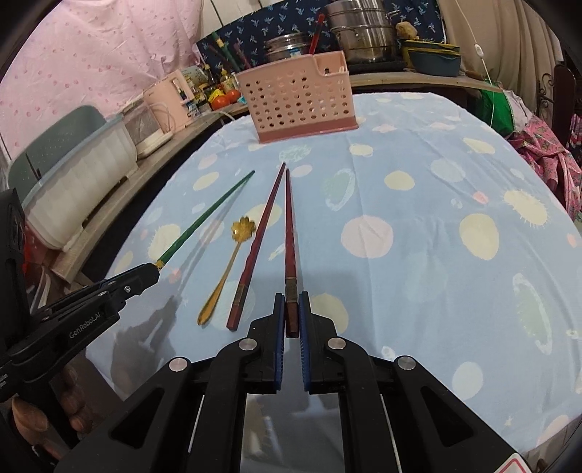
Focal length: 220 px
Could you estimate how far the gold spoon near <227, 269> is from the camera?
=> About 20.7 centimeters.
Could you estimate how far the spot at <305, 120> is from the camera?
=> About 34.6 centimeters.
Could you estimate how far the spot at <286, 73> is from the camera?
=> About 28.4 centimeters.
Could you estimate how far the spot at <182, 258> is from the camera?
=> About 24.0 centimeters.
